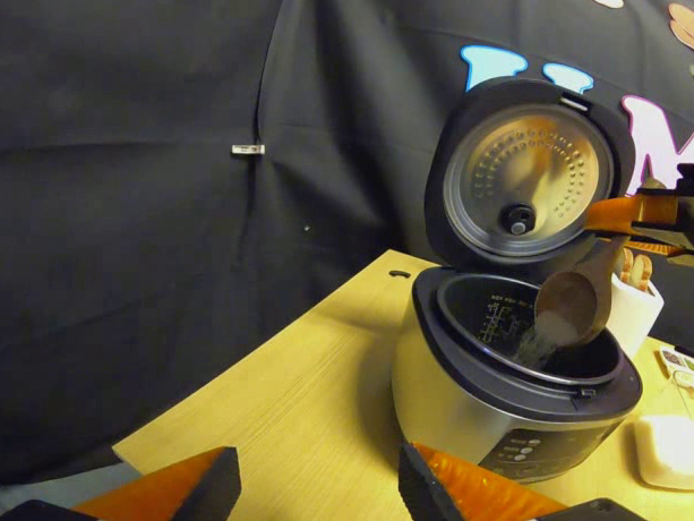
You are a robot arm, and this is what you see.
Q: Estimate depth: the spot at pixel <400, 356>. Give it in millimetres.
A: 356 millimetres
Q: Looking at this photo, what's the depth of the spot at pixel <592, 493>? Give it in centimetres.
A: 25.0 centimetres
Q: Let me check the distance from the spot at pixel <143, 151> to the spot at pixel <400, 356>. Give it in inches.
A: 26.1 inches
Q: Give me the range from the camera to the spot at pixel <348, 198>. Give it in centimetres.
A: 94.6 centimetres
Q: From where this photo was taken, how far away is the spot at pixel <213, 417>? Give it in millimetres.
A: 310 millimetres
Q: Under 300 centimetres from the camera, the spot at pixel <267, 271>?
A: Yes
